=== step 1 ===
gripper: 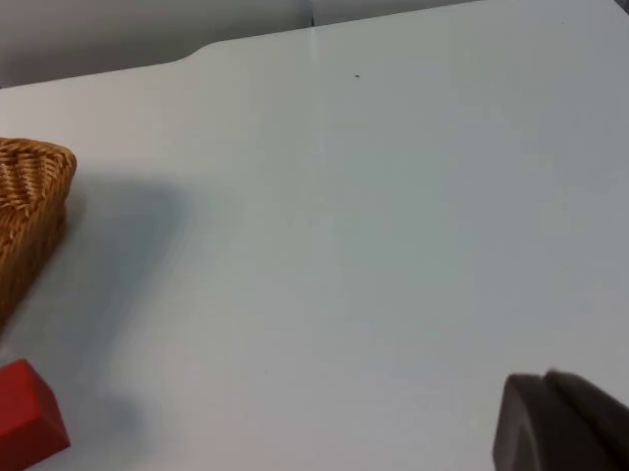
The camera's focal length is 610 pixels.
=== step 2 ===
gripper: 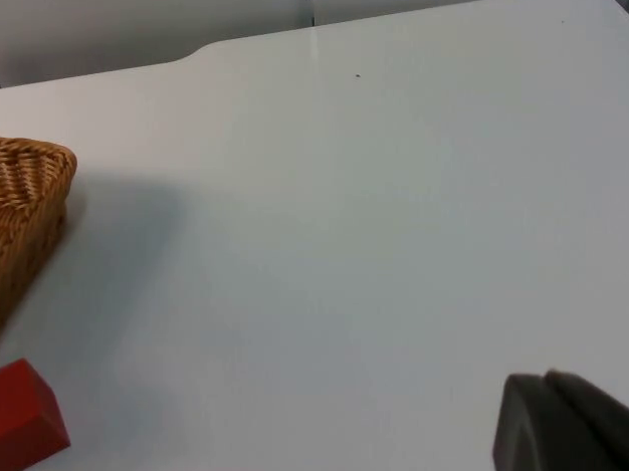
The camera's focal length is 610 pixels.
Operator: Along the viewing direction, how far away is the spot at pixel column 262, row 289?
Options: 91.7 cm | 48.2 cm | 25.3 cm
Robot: 48.2 cm
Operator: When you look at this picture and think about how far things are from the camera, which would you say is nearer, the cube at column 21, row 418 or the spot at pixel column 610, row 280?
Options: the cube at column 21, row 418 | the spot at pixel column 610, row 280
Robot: the cube at column 21, row 418
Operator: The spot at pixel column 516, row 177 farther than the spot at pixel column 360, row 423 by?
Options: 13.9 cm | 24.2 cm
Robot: 13.9 cm
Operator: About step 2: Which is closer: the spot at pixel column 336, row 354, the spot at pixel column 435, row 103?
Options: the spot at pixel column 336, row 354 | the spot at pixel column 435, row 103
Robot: the spot at pixel column 336, row 354
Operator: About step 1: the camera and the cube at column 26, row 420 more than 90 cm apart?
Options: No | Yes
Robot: No
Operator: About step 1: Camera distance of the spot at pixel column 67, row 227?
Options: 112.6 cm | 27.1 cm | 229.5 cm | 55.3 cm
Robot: 55.3 cm
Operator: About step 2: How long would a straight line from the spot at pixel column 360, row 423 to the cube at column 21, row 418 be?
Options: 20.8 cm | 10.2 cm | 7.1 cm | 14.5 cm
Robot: 20.8 cm
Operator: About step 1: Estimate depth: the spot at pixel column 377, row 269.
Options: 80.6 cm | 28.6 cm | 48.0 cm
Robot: 48.0 cm
